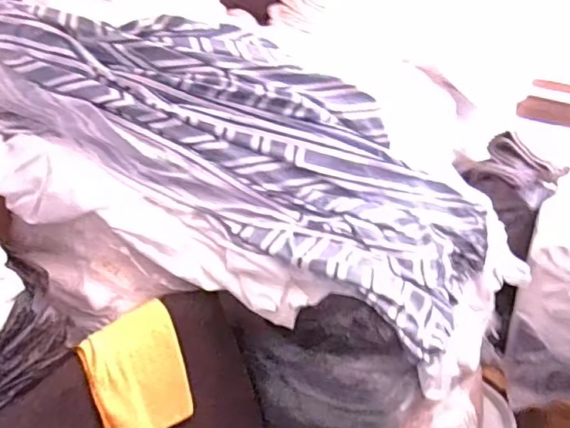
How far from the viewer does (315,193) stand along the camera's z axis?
0.911 m

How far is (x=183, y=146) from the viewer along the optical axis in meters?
0.866

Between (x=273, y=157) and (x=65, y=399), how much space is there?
1.416ft

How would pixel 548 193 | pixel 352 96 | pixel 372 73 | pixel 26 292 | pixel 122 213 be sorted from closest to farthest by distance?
pixel 26 292, pixel 122 213, pixel 352 96, pixel 548 193, pixel 372 73

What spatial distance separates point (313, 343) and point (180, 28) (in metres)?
0.530

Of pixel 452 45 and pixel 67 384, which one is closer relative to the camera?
pixel 67 384

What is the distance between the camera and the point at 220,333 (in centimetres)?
88.3

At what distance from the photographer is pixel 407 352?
2.747 ft

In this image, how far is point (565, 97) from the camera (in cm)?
135.0

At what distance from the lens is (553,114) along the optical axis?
137.1 centimetres

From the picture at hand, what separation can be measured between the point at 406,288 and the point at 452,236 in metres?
0.155

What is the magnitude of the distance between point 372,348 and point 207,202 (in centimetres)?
33.3

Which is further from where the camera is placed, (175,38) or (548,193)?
(548,193)

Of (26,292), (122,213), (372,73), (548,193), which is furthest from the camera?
(372,73)

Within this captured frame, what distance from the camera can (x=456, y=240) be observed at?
942mm

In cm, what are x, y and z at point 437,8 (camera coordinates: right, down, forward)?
(41.6, -55.5, 147.7)

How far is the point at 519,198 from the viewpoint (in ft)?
4.168

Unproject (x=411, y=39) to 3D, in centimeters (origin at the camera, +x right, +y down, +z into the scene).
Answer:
(35.0, -47.9, 150.4)

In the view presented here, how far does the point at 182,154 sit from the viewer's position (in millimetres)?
865

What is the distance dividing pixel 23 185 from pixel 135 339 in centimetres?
26.7

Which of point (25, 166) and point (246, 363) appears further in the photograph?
point (246, 363)

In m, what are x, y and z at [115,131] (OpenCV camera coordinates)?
(-0.247, -0.122, 0.870)

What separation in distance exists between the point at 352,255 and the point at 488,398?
21.18 inches
